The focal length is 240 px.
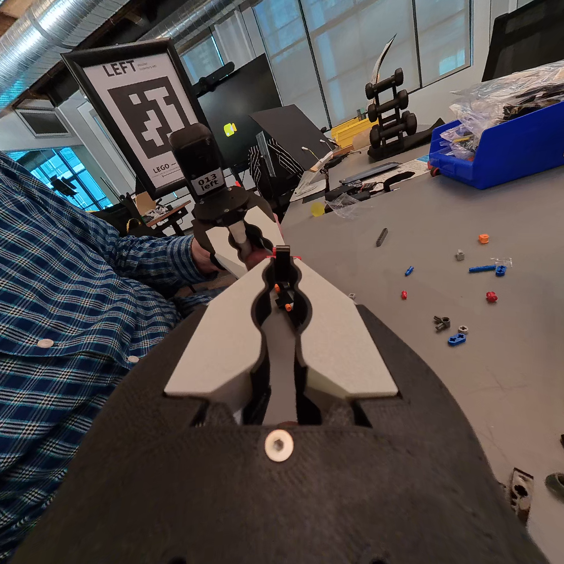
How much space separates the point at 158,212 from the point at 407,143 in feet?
9.016

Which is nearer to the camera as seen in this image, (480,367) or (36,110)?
(480,367)

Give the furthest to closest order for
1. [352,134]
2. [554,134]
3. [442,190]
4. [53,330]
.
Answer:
[352,134], [442,190], [554,134], [53,330]

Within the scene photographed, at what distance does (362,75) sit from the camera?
4.000 meters

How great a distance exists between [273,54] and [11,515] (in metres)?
5.522

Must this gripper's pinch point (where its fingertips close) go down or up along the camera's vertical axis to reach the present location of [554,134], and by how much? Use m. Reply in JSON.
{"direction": "up", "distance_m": 0.220}

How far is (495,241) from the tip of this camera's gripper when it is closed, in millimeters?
322

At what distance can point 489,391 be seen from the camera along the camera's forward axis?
0.177 meters

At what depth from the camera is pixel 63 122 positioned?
4458 mm

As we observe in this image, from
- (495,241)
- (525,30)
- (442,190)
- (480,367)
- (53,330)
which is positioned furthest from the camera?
(525,30)

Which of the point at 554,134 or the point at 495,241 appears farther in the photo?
the point at 554,134

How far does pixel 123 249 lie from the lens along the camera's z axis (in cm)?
42.6

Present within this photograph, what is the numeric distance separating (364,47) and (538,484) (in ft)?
18.038

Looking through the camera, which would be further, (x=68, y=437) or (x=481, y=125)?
(x=481, y=125)

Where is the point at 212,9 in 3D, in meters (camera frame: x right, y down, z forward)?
(-0.968, -3.782, 3.284)

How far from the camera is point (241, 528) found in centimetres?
3.9

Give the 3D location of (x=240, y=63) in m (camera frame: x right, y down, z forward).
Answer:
(-0.683, -3.614, 3.915)

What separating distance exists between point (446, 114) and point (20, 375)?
5673mm

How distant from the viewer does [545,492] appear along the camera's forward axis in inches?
5.08

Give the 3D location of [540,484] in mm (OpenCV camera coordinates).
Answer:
(144, 113, 132)

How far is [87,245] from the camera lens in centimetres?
38.3

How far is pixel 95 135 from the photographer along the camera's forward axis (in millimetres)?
4564

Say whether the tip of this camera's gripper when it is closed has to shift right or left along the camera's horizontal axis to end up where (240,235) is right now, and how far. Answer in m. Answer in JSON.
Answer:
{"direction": "left", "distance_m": 0.055}

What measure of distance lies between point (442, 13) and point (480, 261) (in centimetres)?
557.5

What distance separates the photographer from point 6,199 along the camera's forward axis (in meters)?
0.264

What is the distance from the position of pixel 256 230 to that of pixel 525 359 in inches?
10.57

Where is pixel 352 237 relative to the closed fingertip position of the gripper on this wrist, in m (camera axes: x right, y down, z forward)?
(0.144, -0.077, 0.335)
